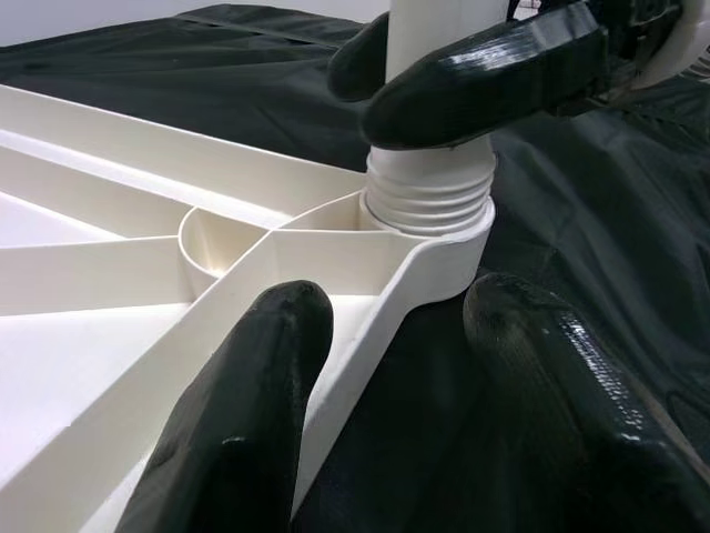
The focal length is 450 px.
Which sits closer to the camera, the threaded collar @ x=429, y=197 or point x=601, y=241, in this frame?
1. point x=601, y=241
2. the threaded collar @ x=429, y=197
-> 2
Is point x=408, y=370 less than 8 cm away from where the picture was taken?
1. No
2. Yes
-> 1
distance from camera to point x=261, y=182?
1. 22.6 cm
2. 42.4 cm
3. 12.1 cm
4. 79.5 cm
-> 1
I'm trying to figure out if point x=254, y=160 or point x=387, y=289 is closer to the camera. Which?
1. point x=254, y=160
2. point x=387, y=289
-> 2
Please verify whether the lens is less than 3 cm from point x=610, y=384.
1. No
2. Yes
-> 1
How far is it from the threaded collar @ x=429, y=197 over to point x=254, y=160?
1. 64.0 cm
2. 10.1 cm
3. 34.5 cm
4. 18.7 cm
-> 2
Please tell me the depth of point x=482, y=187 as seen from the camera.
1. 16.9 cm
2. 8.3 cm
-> 1
